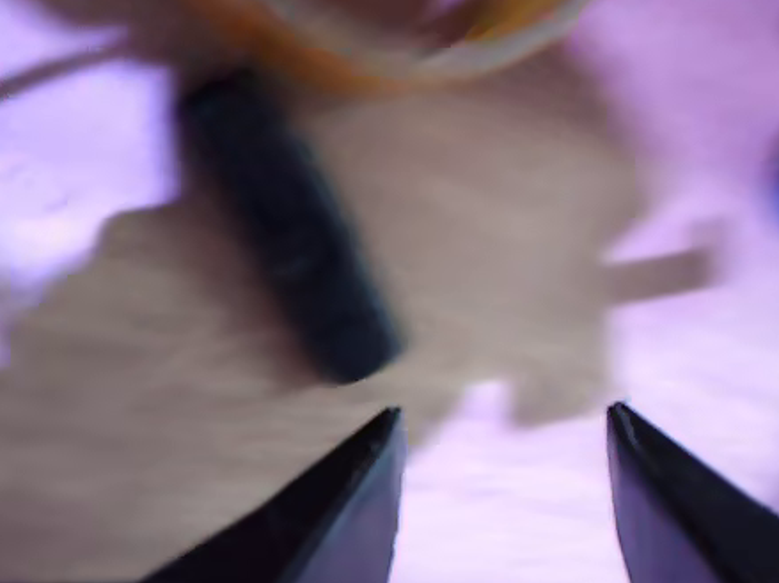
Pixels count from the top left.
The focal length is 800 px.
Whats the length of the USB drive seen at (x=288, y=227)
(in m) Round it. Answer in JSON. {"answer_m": 0.07}
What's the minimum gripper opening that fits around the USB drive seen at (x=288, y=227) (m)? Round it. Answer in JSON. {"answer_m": 0.02}
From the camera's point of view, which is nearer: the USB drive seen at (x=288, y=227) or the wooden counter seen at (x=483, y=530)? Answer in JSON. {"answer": "USB drive"}
